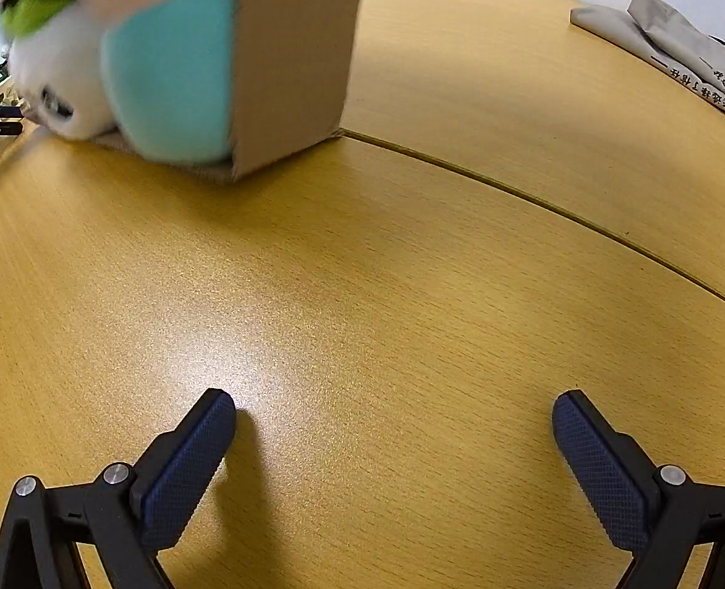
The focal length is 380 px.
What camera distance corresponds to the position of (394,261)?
0.15 m

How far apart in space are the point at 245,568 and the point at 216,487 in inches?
1.10

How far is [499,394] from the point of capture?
118 millimetres

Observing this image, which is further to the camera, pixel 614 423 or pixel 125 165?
pixel 125 165

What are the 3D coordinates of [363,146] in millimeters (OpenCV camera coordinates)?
(-1, -83, 203)

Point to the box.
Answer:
(301,10)

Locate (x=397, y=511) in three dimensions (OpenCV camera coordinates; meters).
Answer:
(0.009, 0.064, 0.100)

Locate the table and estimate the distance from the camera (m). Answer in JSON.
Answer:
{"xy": [400, 258], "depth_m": 0.154}

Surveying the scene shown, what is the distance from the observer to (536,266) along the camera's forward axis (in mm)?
147

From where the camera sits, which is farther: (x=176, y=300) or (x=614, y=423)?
(x=176, y=300)

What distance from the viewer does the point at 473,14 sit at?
375 mm

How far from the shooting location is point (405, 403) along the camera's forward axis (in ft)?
0.39

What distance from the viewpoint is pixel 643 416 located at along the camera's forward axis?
0.10 metres

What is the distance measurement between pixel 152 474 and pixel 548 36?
1.676 feet

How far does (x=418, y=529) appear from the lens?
96mm

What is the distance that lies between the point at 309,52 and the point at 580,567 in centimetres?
22.6

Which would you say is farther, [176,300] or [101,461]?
[176,300]

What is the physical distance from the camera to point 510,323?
0.13 m

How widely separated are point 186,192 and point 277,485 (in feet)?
0.53
